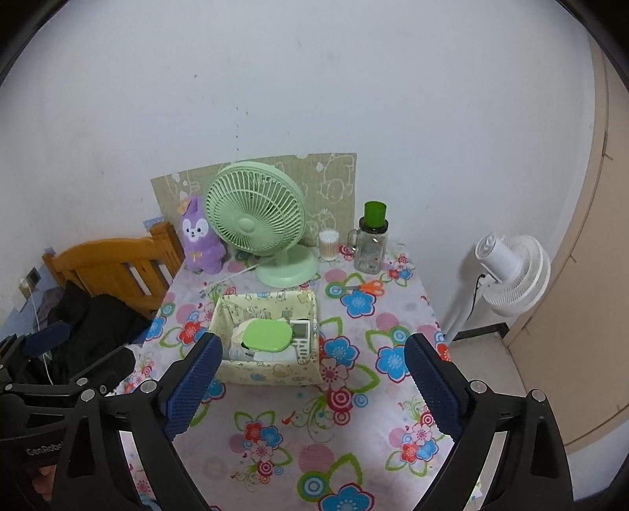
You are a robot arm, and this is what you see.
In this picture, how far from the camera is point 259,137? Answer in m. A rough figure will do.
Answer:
0.53 metres.
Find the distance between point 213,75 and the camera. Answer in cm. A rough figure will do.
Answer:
41 centimetres.
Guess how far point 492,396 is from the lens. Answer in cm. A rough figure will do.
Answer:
6 centimetres.
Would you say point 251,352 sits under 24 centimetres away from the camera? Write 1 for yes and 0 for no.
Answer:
0
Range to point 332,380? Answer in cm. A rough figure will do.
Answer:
42 centimetres.
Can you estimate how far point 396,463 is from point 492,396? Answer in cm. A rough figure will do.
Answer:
36 centimetres.
